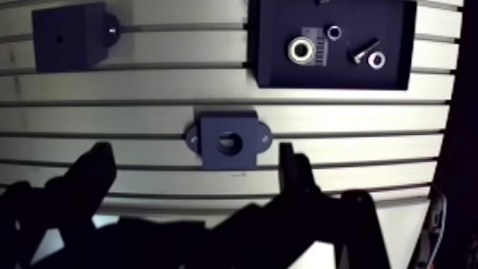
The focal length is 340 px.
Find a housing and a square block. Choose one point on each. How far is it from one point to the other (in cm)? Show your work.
Housing: pixel (212, 147), depth ≈ 45.1 cm
Square block: pixel (67, 37), depth ≈ 34.3 cm
Difference in the image plane ≈ 20.6 cm
Depth difference = 45.1 - 34.3 = 10.8 cm
Straight-line distance = sqrt(difference in the image plane^2 + depth difference^2) = sqrt(20.6^2 + 10.8^2) = 23.3 cm
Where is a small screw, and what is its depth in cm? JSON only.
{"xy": [363, 50], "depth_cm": 43.7}
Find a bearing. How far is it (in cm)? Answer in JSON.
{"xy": [300, 50], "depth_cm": 43.5}
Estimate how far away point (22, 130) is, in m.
0.44
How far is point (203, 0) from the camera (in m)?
0.41
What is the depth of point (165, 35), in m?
0.42
